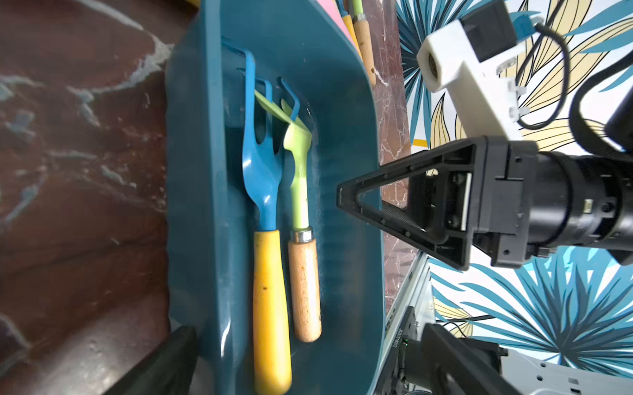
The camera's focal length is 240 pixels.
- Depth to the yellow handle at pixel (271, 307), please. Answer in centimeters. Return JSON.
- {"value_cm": 15.3}
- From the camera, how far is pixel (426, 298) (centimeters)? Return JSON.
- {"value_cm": 63.3}
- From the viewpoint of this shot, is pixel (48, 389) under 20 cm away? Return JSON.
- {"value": true}
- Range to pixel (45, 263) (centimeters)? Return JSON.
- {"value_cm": 9.0}
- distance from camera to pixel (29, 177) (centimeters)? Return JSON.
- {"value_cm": 8.8}
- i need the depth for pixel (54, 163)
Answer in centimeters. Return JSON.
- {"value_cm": 9.3}
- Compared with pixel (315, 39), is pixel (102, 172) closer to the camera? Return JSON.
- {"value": true}
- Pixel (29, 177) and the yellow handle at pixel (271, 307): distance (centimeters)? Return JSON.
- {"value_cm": 12.9}
